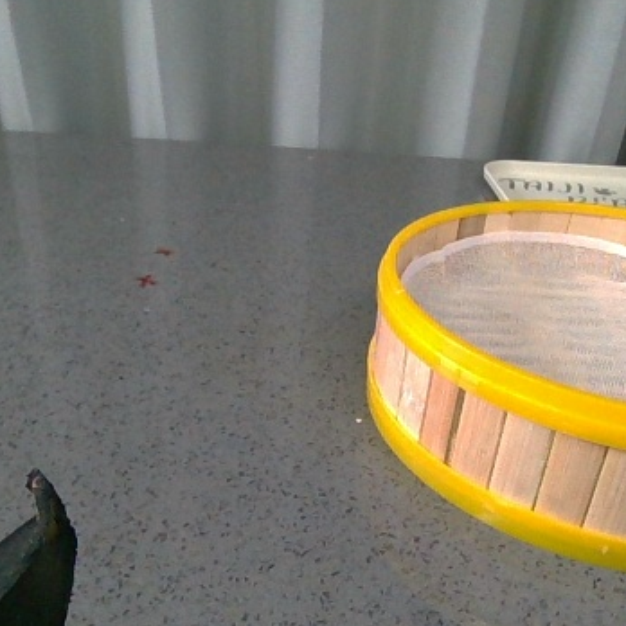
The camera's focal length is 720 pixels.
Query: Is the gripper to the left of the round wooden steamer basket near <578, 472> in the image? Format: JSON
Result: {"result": true}
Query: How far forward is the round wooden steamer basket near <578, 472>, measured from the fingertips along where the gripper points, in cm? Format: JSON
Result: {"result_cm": 12.1}
